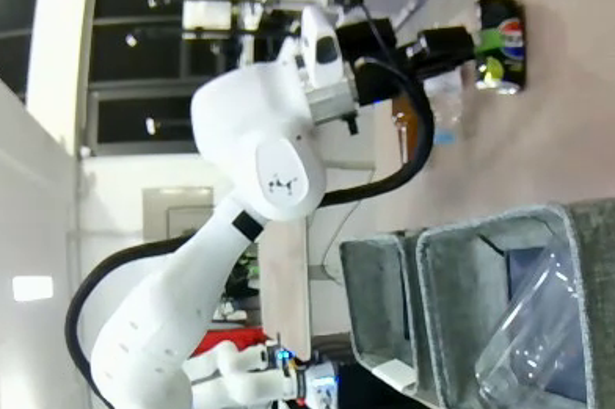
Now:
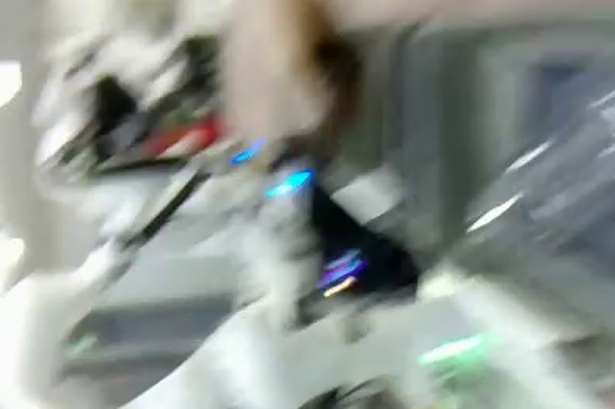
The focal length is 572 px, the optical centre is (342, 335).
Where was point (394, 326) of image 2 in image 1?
out of view
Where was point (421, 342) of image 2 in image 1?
out of view
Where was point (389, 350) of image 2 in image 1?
out of view
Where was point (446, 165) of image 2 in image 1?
[453, 337]
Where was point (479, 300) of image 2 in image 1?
out of view
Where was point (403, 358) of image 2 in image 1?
out of view
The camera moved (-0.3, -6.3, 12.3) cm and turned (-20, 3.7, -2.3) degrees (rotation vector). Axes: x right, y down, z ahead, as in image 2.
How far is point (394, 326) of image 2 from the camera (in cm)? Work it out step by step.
Match in image 1: out of view, so can't triangulate
Depth by eye ~ 88.4 cm
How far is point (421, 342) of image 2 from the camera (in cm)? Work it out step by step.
Match in image 1: out of view, so can't triangulate
Depth by eye ~ 87.4 cm
